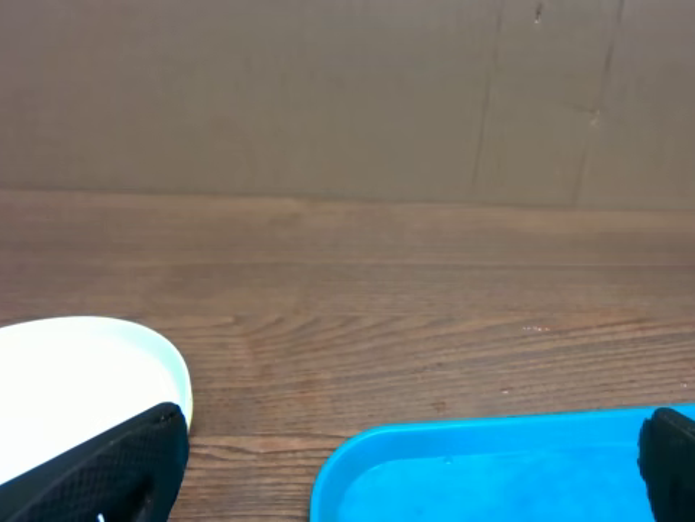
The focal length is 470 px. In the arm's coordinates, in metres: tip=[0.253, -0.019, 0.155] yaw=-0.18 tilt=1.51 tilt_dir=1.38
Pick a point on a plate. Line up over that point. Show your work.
Plate: at (52, 383)
Where the gripper would land: below the image
Offset right in the image ~ -0.218 m
Offset up in the image ~ 0.154 m
Image right, in the arm's axes = (cos(yaw), sin(yaw)) = (cos(-0.18), sin(-0.18)) = (0.984, -0.179)
Image up, in the arm's axes = (-sin(yaw), cos(yaw)) = (0.179, 0.984)
Move = offset right * image right + offset up * image up = -0.218 * (0.984, -0.179) + 0.154 * (0.179, 0.984) = (-0.187, 0.191) m
New position = tip + move = (0.253, -0.019) + (-0.187, 0.191) = (0.066, 0.172) m
Length of the move = sqrt((-0.187)**2 + 0.191**2) = 0.267 m
Lined up to begin with (within 0.02 m)? 0.267 >= 0.02, so no
